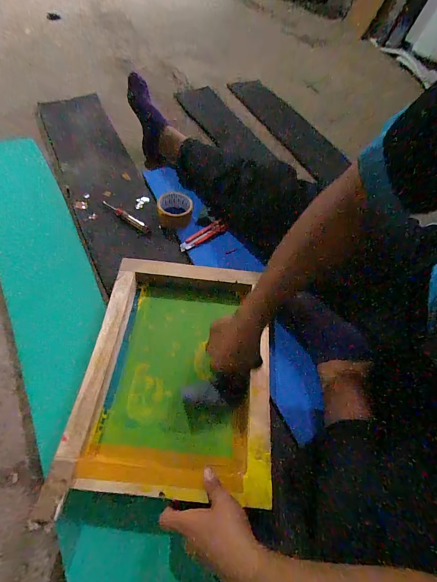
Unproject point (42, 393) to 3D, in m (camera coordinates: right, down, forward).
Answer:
(-0.317, 0.184, 0.524)

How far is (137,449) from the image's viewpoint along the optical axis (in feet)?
1.509

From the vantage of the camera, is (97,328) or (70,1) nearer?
(70,1)

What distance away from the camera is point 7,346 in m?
0.554

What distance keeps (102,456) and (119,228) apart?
512 mm

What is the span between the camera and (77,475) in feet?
1.357

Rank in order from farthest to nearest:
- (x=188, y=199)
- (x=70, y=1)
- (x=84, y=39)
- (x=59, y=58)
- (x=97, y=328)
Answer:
(x=188, y=199), (x=97, y=328), (x=59, y=58), (x=84, y=39), (x=70, y=1)

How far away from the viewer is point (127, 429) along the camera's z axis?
0.481 m

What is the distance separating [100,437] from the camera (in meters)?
0.459

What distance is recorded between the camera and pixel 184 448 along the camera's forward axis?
1.549 ft

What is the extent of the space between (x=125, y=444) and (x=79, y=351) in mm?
224

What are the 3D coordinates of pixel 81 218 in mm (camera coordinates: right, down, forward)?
(-335, -179, 714)

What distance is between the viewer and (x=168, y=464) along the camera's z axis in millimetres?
449

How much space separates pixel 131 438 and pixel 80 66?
1.939ft

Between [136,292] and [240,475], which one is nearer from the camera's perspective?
[240,475]

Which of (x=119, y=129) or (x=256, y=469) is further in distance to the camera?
(x=119, y=129)

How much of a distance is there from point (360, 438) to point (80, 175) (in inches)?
29.72

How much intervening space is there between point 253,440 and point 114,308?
35.2 cm

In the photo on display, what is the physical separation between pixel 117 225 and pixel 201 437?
1.736 ft

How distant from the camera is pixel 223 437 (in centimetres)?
47.4

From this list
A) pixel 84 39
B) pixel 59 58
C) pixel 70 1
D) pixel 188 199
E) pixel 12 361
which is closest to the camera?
pixel 70 1

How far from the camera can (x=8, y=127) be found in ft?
1.891

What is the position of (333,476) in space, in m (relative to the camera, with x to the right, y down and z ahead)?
(0.166, 0.267, 0.419)
